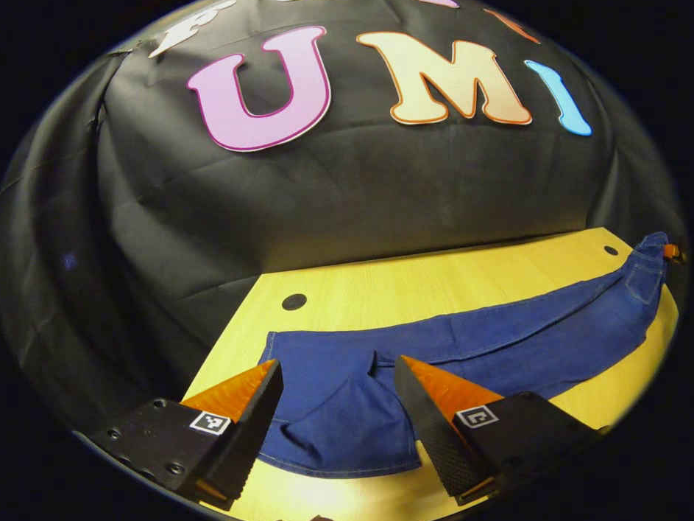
I'm trying to tell which is farther from the camera, the surface at 162,182 or the surface at 238,285.
Answer:
The surface at 238,285
Need depth of the surface at 347,427 from the camera. Give it in millimeters.
Answer:
213 millimetres
Give me the depth of the surface at 210,161. Give it in millimeters.
Answer:
388 millimetres
Range to the surface at 503,119 in millimeters?
Answer:
323 millimetres
What distance is the surface at 441,273 from the camera at in millimeters?
Answer:
469 millimetres
Depth estimate for the surface at 341,365, please. Give it in millimeters.
Answer:
309 millimetres
what's the real distance the surface at 347,427 to the surface at 238,285
Give it in millimeters.
Answer:
509 millimetres
